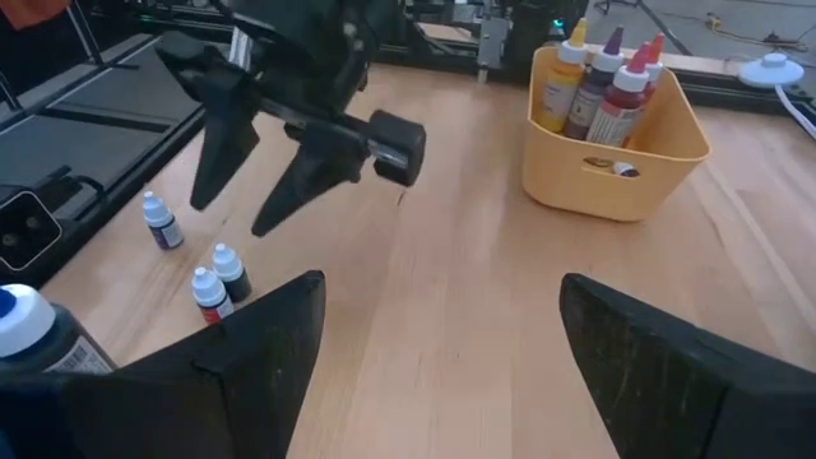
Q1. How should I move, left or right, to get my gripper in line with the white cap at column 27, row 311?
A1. left

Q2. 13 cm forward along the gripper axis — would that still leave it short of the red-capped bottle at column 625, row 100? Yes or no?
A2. Yes

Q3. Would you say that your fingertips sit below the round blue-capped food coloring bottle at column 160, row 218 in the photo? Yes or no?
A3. Yes

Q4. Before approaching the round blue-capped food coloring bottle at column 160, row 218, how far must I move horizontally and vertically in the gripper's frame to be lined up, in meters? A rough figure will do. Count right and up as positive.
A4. [-0.19, -0.04]

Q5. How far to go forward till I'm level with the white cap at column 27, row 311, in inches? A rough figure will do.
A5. 2

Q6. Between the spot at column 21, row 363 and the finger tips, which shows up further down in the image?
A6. The spot at column 21, row 363

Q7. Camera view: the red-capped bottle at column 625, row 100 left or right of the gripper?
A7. right

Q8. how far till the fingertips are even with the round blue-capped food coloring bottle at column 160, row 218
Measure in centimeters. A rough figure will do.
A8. 18

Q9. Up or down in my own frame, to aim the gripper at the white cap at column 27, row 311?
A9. down

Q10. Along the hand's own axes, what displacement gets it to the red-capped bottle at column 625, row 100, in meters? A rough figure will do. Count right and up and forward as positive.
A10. [0.19, 0.03, 0.30]

